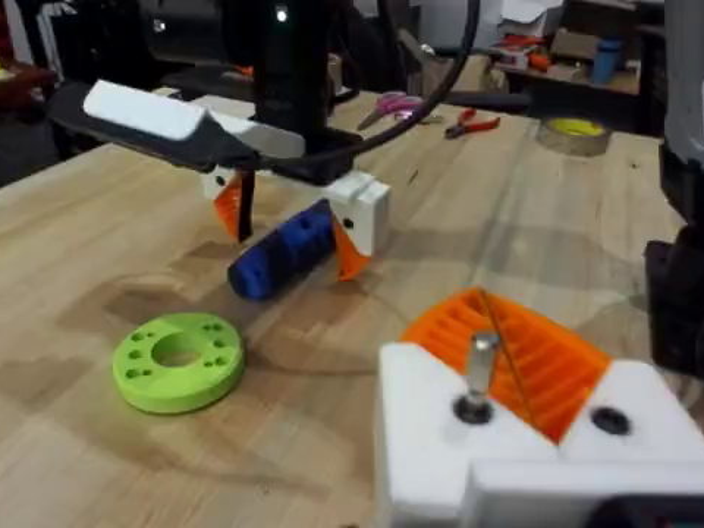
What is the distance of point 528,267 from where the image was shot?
0.526 meters

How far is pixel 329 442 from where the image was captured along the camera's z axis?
13.43 inches

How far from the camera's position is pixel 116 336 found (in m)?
0.418

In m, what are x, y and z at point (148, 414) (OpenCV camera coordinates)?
(-0.135, 0.100, 0.355)

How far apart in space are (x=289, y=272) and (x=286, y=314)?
0.044 metres

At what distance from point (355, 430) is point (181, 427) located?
113mm

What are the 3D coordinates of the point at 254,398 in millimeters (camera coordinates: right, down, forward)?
(-68, 93, 370)

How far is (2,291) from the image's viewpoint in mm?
461

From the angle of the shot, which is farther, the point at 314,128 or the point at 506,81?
the point at 506,81

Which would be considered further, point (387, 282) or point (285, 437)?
point (387, 282)

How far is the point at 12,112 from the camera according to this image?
339.6cm

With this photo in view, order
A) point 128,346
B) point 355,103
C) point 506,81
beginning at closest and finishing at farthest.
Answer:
point 128,346
point 355,103
point 506,81

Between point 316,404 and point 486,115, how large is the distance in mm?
710

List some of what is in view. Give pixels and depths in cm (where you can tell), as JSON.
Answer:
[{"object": "screw", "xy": [480, 365]}, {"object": "screwdriver", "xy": [275, 257], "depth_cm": 46.3}]

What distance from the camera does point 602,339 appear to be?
437 mm

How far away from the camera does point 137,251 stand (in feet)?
1.709

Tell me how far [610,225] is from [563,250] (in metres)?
0.095

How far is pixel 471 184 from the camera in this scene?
27.01 inches
